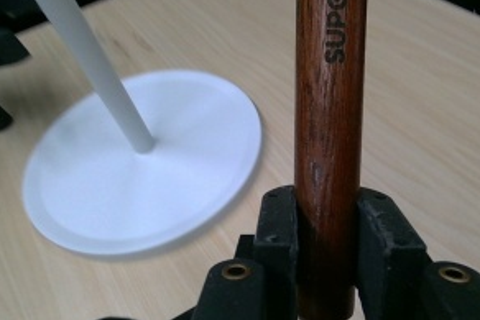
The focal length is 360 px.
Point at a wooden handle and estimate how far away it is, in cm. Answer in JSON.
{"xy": [331, 12], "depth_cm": 7.4}
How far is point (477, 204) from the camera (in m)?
0.27
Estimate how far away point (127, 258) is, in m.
0.27
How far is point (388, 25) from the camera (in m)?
0.41
